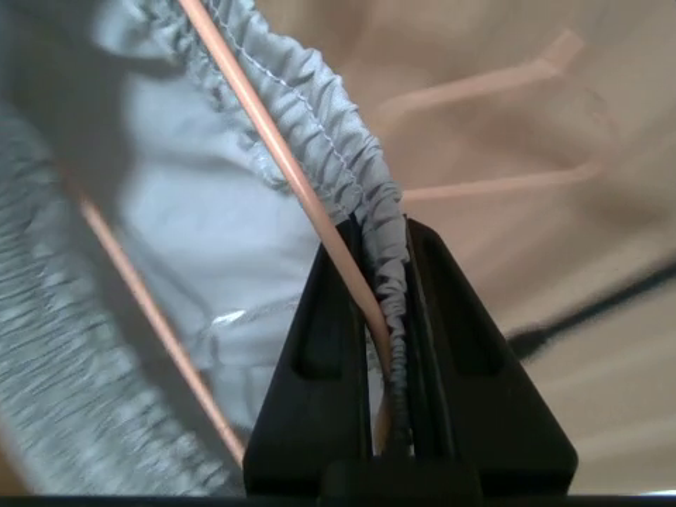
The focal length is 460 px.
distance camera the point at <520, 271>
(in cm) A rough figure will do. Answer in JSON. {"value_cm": 72}
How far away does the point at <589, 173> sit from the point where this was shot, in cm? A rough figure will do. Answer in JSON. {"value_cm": 54}
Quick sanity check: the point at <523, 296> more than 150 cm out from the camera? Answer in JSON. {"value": false}
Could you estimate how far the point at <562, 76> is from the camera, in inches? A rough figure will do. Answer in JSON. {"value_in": 18}
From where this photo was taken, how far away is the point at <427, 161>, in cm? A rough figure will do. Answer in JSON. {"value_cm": 60}
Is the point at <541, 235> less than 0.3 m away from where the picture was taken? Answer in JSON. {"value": false}
